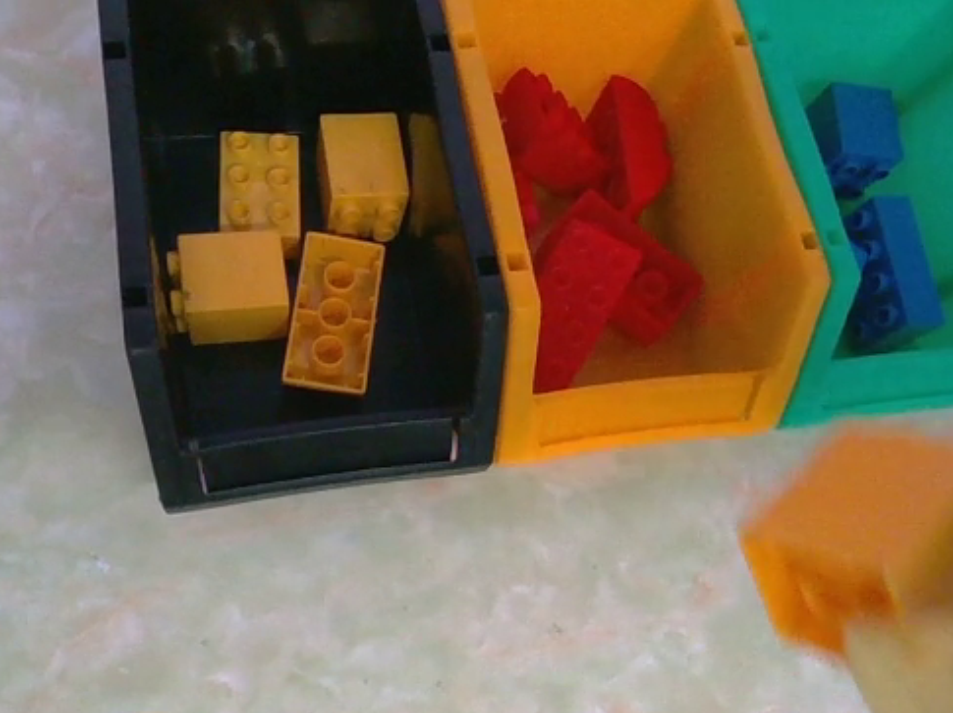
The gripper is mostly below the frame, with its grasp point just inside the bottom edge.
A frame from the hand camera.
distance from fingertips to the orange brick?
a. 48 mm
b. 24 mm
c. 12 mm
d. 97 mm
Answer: d
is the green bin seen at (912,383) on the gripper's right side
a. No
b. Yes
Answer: b
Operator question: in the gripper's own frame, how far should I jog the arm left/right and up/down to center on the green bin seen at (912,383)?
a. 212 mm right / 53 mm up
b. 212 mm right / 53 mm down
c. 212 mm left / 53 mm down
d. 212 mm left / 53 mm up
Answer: b
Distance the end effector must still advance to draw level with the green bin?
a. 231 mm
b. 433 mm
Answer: a
